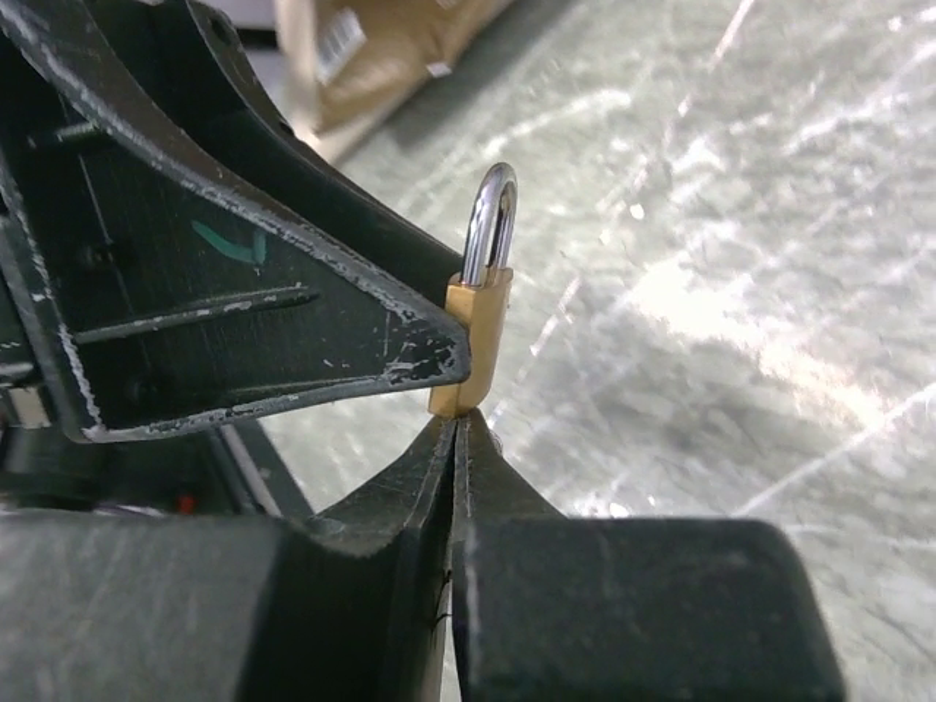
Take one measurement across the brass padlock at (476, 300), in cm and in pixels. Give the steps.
True span ≈ 5.8 cm
Edges: (454, 417), (503, 164)
Apparent span = √((503 - 454)² + (417 - 164)²) = 258 px
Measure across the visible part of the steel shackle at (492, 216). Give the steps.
True span ≈ 2.8 cm
Edges: (481, 285), (501, 162)
Apparent span = √((501 - 481)² + (285 - 162)²) = 125 px
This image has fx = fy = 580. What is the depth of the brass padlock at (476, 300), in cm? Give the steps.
Depth = focal length · true span / apparent span = 580 · 5.8 / 258 = 13.0 cm
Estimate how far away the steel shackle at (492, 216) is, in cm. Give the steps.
Depth = focal length · true span / apparent span = 580 · 2.8 / 125 = 13.0 cm
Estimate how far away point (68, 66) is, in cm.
10.3
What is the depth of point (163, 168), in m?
0.109
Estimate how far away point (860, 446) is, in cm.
19.6
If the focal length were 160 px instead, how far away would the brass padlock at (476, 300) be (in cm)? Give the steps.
Depth = focal length · true span / apparent span = 160 · 5.8 / 258 = 3.6 cm
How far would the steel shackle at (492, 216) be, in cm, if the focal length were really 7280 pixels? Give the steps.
Depth = focal length · true span / apparent span = 7280 · 2.8 / 125 = 163.1 cm
